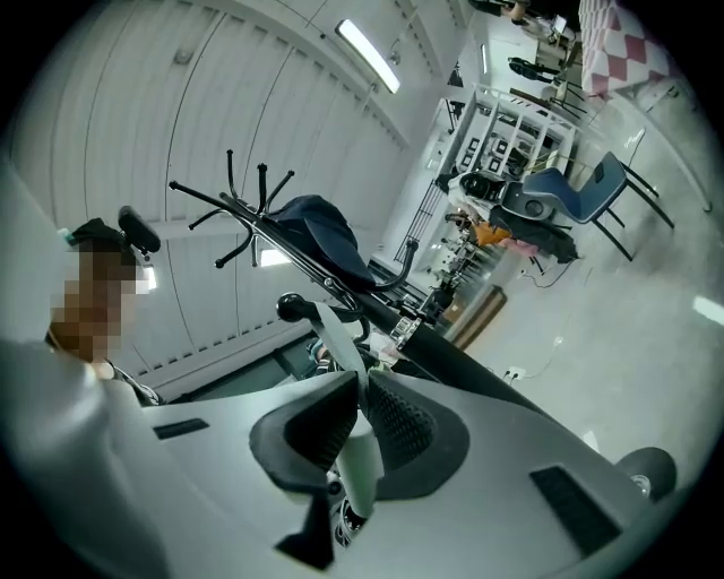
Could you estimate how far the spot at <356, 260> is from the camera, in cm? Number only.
23.2
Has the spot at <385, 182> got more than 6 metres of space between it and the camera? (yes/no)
No.
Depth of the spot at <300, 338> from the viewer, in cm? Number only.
333.0
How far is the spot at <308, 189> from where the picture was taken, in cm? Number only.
193.0
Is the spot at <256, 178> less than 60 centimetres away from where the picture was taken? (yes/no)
No.
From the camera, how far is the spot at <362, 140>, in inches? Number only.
79.8
